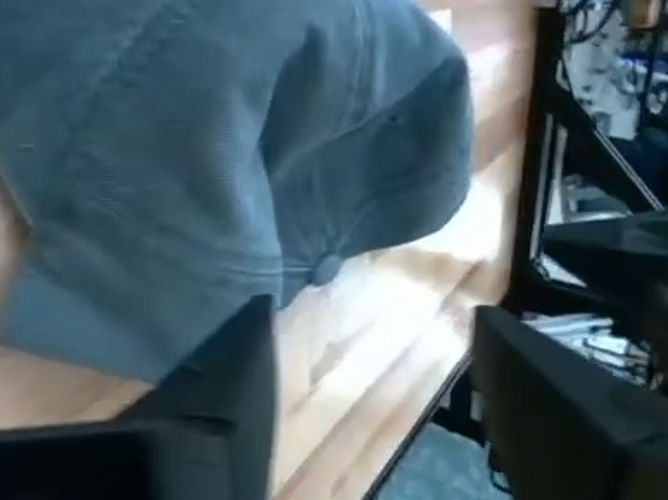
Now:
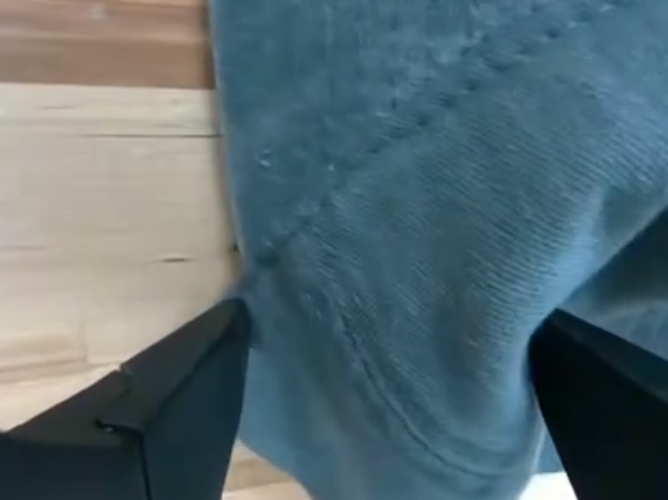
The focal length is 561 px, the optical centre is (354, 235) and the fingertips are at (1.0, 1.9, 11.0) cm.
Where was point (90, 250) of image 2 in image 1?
out of view
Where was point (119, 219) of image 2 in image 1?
out of view
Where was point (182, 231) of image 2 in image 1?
out of view
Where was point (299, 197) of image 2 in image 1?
[65, 158]
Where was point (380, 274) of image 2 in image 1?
[142, 180]
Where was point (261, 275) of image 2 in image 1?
[49, 228]
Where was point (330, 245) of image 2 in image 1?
[101, 180]
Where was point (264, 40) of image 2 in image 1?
out of view
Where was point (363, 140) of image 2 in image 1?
[94, 107]
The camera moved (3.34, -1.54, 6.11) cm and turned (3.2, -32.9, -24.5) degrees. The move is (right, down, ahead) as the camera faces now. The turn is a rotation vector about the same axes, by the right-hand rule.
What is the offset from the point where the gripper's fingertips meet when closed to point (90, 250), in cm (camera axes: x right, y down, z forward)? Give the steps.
Match in image 1: out of view, so can't triangulate
Depth ≈ 10.1 cm
Right of the camera = (x − centre x) × depth ÷ focal length = (90 − 354) × 10.1 ÷ 561 = -4.8 cm
Down from the camera = (y − centre y) × depth ÷ focal length = (250 − 235) × 10.1 ÷ 561 = 0.3 cm
From the fingertips = (right, down, depth) − fingertips = (-4.8, 0.3, 10.1) − (1.0, 1.9, 11.0) = (-5.8, -1.6, -0.9) cm
Would closing now pinch that exact spot? no
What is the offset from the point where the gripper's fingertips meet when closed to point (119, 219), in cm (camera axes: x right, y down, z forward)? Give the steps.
Match in image 1: out of view, so can't triangulate
Depth ≈ 10.0 cm
Right of the camera = (x − centre x) × depth ÷ focal length = (119 − 354) × 10.0 ÷ 561 = -4.2 cm
Down from the camera = (y − centre y) × depth ÷ focal length = (219 − 235) × 10.0 ÷ 561 = -0.3 cm
From the fingertips = (right, down, depth) − fingertips = (-4.2, -0.3, 10.0) − (1.0, 1.9, 11.0) = (-5.2, -2.2, -1.0) cm
Would closing now pinch that exact spot? no
